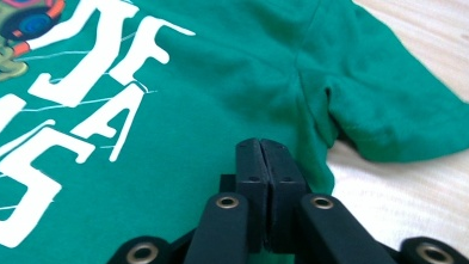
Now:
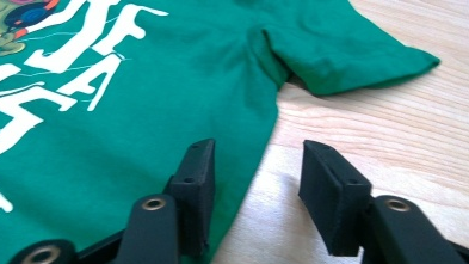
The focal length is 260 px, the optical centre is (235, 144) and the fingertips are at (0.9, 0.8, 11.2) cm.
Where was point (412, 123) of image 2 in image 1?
[459, 211]
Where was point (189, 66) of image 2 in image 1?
[225, 106]
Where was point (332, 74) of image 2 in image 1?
[393, 145]
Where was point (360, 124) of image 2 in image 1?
[406, 208]
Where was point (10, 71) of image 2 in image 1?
[14, 107]
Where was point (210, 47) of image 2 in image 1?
[250, 83]
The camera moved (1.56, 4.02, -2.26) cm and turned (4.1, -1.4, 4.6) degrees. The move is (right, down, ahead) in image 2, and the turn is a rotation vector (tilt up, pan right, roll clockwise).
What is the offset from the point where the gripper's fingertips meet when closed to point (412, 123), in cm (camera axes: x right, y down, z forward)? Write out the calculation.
In image 1: (459, 211)
Lens distortion: small
Corrected for the turn = (459, 211) rotated by (-4.1, 1.4, -4.6) degrees = (480, 214)
Shift in y = 214 − 123 = 91 px
Pixels from centre = 214 − 144 = 70 px
Depth = (focal length × move down − pixels from centre × move ahead) / shift = (260 × 4.02 − 70 × (-2.26)) / 91 = (1045.2 − (-158.2)) / 91 = 1203.4 / 91 = 13.2 cm
Right of the camera = (x − centre x) × depth / focal length = (412 − 235) × 13.2 / 260 = 9.0 cm
Down from the camera = (y − centre y) × depth / focal length = (123 − 144) × 13.2 / 260 = -1.1 cm
From the fingertips = (right, down, depth) − fingertips = (9.0, -1.1, 13.2) − (0.9, 0.8, 11.2) = (8.1, -1.9, 2.0) cm
Would closing now pinch that exact spot? no
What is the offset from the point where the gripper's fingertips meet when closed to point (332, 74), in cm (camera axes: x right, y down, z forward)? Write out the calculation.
In image 1: (393, 145)
Lens distortion: small
Corrected for the turn = (393, 145) rotated by (-4.1, 1.4, -4.6) degrees = (402, 151)
Shift in y = 151 − 74 = 77 px
Pixels from centre = 151 − 144 = 7 px
Depth = (focal length × move down − pixels from centre × move ahead) / shift = (260 × 4.02 − 7 × (-2.26)) / 77 = (1045.2 − (-15.82)) / 77 = 1061.02 / 77 = 13.8 cm
Right of the camera = (x − centre x) × depth / focal length = (332 − 235) × 13.8 / 260 = 5.1 cm
Down from the camera = (y − centre y) × depth / focal length = (74 − 144) × 13.8 / 260 = -3.7 cm
From the fingertips = (right, down, depth) − fingertips = (5.1, -3.7, 13.8) − (0.9, 0.8, 11.2) = (4.2, -4.5, 2.6) cm
Would closing now pinch that exact spot? no
